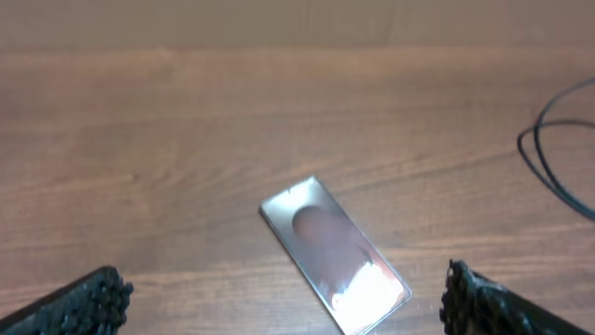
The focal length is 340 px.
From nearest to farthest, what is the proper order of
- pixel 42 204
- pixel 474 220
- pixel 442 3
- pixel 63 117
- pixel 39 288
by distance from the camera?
pixel 39 288, pixel 42 204, pixel 474 220, pixel 63 117, pixel 442 3

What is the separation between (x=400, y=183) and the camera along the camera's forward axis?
424mm

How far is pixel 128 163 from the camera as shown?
15.84 inches

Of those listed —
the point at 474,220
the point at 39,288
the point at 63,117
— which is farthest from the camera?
the point at 63,117

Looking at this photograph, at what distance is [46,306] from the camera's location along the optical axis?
0.221 ft

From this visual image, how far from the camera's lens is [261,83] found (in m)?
0.52

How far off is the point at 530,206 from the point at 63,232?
53.4 cm

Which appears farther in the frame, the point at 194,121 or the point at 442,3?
the point at 442,3

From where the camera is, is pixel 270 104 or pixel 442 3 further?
pixel 442 3

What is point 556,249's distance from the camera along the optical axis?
390 mm

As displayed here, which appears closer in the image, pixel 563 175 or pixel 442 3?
pixel 563 175

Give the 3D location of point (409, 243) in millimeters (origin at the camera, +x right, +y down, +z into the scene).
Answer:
(121, 83, 376)

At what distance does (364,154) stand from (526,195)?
20.9 centimetres

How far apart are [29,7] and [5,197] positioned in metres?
0.29

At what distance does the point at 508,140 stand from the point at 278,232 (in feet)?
1.19

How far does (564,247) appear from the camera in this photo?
15.46 inches

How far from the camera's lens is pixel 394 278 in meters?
0.34

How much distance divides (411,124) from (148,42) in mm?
428

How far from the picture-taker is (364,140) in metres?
0.46

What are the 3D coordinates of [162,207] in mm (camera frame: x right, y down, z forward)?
(-148, 44, 371)

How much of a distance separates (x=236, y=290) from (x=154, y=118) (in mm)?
258

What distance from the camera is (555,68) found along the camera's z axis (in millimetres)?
617

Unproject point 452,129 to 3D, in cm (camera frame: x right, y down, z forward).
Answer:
(22.1, -5.5, 49.3)
